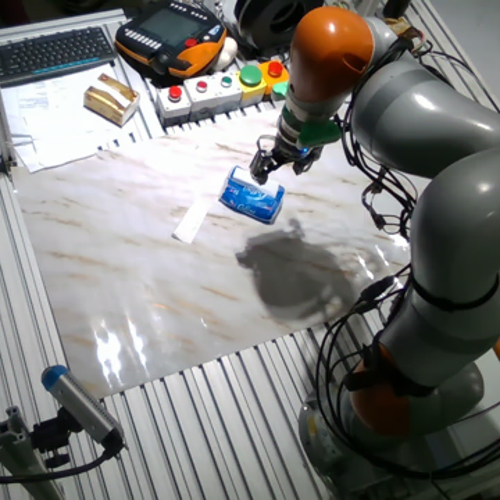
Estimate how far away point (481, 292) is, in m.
0.776
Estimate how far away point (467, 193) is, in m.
0.708
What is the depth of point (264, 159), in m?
1.230
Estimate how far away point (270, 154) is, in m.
1.240
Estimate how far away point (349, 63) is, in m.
0.966
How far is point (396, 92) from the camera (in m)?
0.845
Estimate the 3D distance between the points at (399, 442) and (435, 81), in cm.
54.5
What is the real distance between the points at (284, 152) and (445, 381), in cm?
52.3
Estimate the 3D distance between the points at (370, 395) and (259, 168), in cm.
50.4
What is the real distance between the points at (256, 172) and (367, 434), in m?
0.543
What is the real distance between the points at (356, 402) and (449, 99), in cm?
46.7
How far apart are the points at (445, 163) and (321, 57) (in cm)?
25.6
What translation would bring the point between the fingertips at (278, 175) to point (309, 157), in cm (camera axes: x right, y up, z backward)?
5.9, 3.4, 3.2
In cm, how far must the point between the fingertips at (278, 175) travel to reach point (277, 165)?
8.0
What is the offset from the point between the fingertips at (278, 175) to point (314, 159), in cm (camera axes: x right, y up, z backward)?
6.9, 3.0, 3.8
